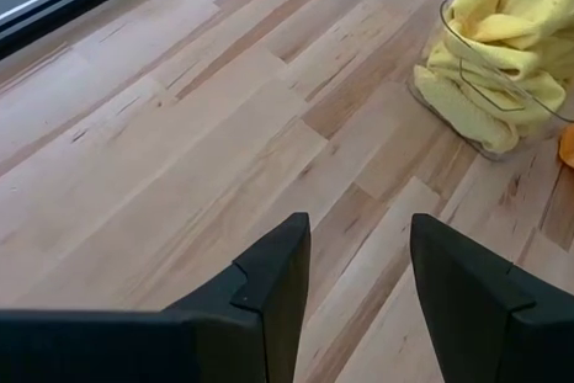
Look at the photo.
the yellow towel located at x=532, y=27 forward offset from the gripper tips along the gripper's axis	286 mm
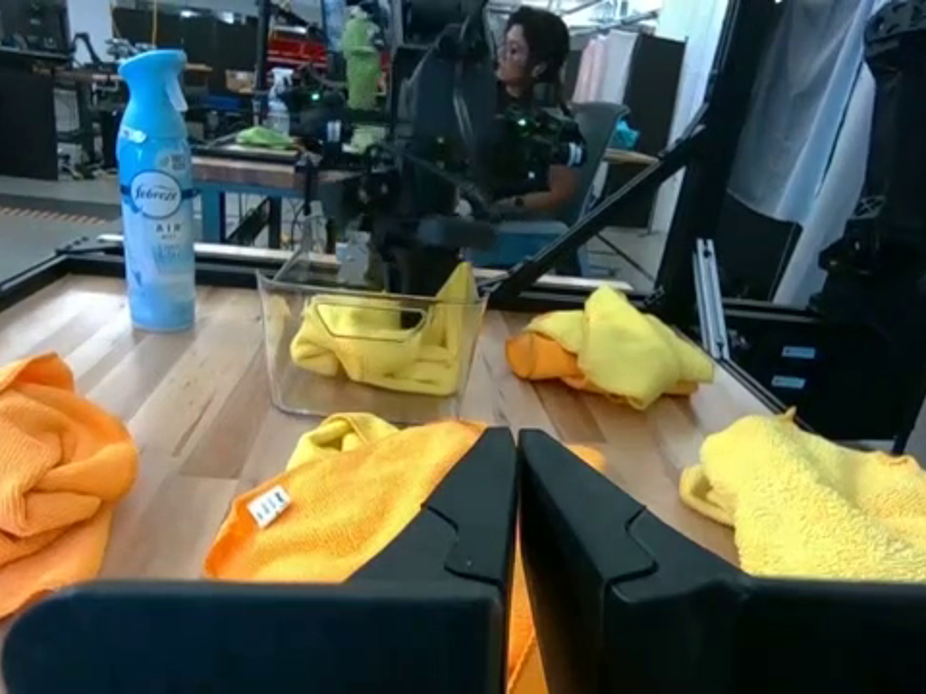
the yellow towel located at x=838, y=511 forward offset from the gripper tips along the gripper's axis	175 mm
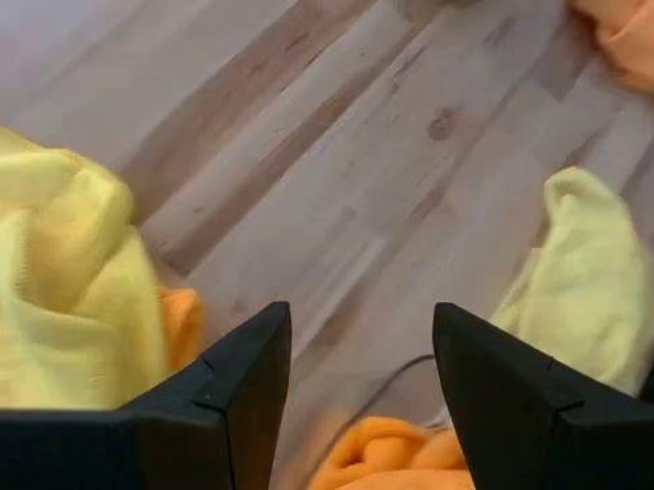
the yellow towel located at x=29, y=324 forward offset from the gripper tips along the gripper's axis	64 mm
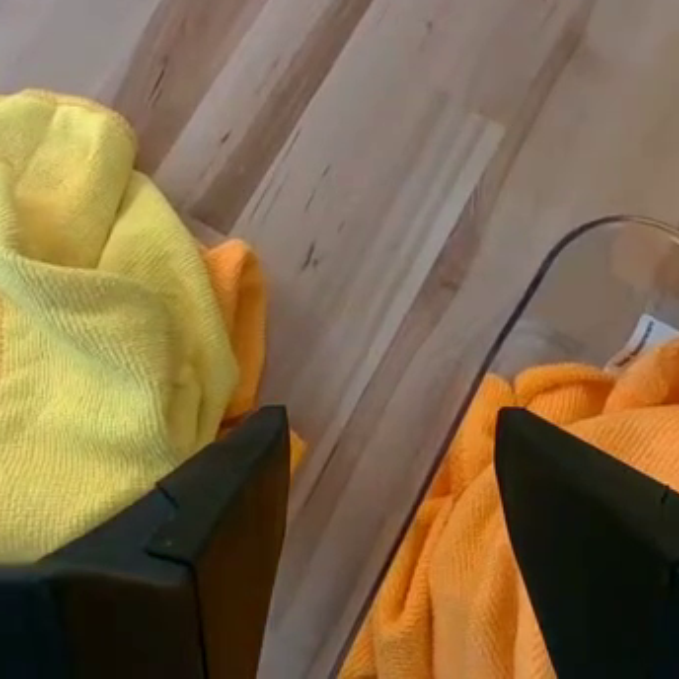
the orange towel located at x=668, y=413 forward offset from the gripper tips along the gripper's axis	99 mm
